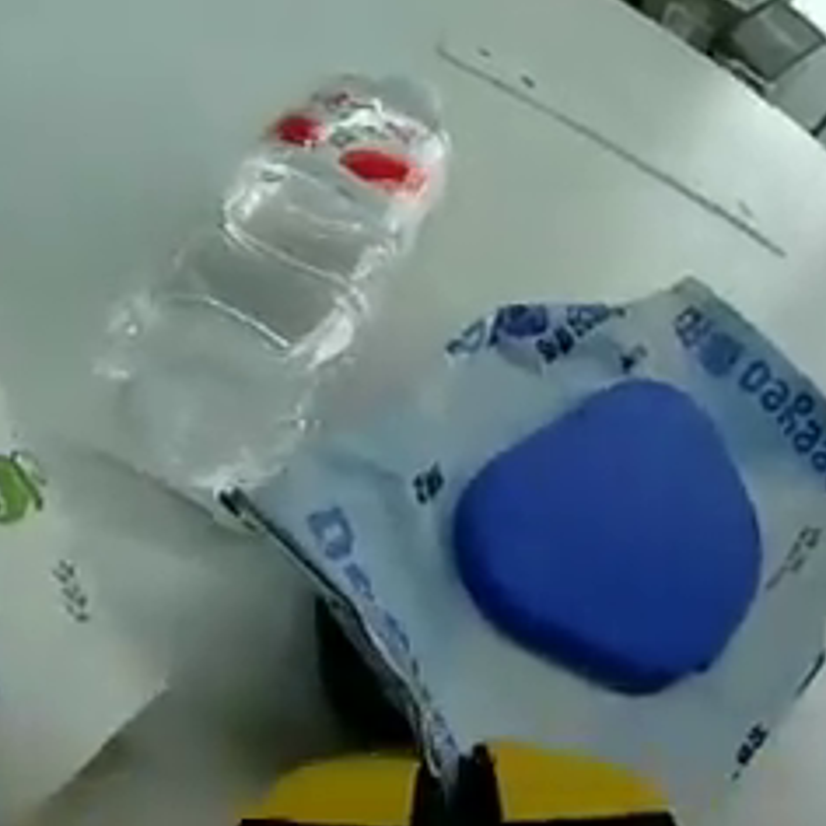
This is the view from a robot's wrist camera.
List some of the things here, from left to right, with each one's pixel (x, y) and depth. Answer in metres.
1. clear plastic bottle: [215, 365]; 0.141 m
2. blue rounded object: [621, 544]; 0.164 m

